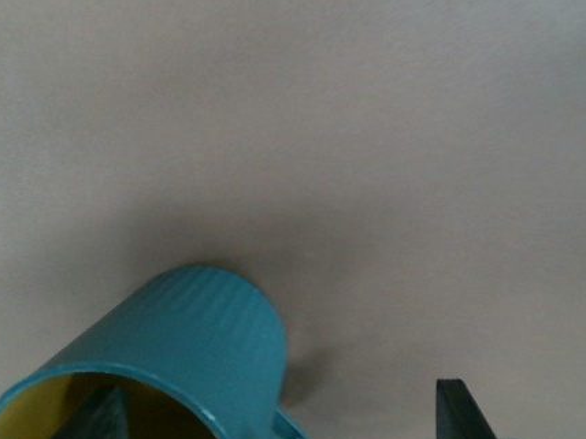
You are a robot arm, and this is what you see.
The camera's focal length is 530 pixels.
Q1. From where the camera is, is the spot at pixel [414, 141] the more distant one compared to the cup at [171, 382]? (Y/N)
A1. Y

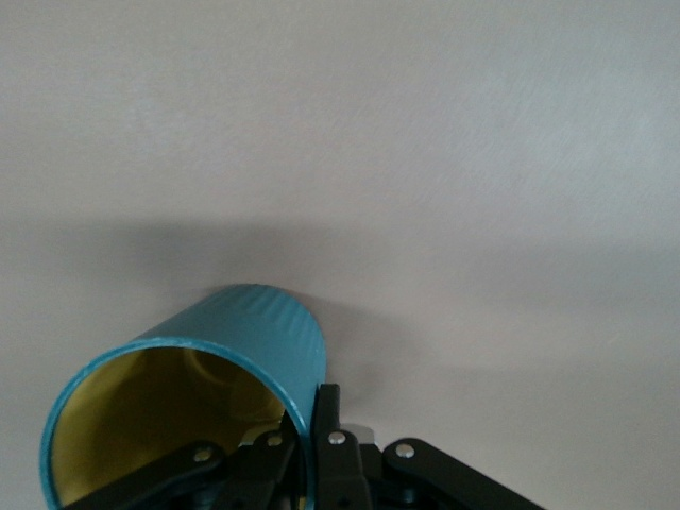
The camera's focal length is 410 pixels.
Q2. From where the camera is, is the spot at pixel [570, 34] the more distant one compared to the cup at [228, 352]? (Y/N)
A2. Y

